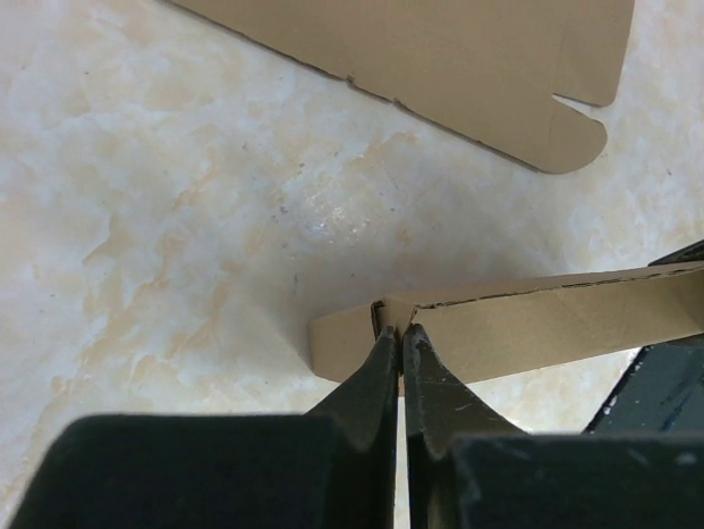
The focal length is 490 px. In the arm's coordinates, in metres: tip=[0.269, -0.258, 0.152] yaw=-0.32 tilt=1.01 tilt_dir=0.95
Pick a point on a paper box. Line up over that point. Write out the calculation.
Paper box: pixel (508, 328)
Going straight down, the gripper lands at: (297, 324)
Offset right in the picture ≈ 0.038 m
Offset up in the picture ≈ 0.002 m
Picture right, in the arm's axes = (cos(yaw), sin(yaw)) = (cos(-0.32), sin(-0.32)) = (0.949, -0.315)
Picture up, in the arm's axes = (-sin(yaw), cos(yaw)) = (0.315, 0.949)
Move = offset right × picture right + offset up × picture up = 0.038 × (0.949, -0.315) + 0.002 × (0.315, 0.949) = (0.037, -0.010) m
New position = tip + move = (0.269, -0.258) + (0.037, -0.010) = (0.306, -0.268) m
Distance to move = √(0.037² + (-0.010)²) = 0.038 m
Already lined up (within 0.02 m)? 0.038 ≥ 0.02, so no
